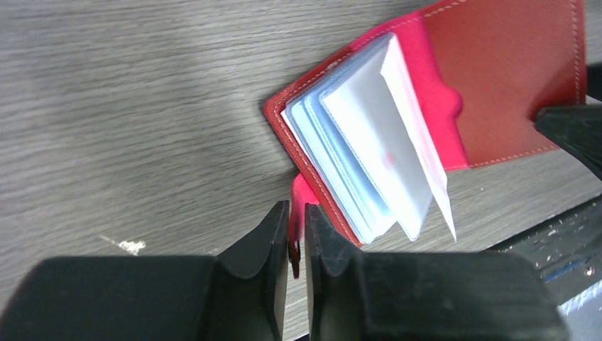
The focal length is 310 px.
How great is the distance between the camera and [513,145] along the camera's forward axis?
172mm

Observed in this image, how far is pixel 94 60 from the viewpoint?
122 millimetres

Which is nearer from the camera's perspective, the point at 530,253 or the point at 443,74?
the point at 443,74

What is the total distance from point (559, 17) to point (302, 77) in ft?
0.380

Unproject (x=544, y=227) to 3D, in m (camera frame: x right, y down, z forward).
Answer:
(0.229, 0.053, 0.285)

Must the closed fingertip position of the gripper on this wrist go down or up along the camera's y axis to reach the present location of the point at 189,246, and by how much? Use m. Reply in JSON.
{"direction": "down", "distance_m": 0.020}

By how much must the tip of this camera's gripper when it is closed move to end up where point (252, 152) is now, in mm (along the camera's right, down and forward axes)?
(-22, -28, 7)

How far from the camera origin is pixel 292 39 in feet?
0.492

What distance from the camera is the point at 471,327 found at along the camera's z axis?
1.16 inches

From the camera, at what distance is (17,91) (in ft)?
0.378

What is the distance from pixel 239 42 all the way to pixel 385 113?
7.8 cm

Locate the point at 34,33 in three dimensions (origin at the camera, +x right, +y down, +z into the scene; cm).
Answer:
(-9.9, -5.1, 11.3)

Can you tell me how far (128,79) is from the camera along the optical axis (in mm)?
128

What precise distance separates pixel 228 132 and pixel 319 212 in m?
0.061

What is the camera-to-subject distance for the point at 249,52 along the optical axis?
0.472ft

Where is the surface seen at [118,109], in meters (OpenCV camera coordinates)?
(-0.078, -0.026, 0.129)

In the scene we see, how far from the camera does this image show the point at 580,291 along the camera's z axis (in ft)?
1.102

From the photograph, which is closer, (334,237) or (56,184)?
(334,237)

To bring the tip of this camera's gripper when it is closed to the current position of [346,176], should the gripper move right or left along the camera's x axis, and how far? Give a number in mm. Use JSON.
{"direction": "right", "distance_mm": 26}

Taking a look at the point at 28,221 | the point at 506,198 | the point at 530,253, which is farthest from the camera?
the point at 530,253

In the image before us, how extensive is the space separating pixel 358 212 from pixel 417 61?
0.087 meters

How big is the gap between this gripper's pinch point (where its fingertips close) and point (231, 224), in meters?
0.037

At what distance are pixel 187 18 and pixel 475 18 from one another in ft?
0.434

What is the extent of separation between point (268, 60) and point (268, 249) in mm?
96

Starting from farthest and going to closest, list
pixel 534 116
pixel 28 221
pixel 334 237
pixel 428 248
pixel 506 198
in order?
pixel 506 198, pixel 428 248, pixel 534 116, pixel 28 221, pixel 334 237

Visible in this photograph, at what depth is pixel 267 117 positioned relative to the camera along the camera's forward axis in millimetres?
152

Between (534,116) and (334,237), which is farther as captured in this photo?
(534,116)
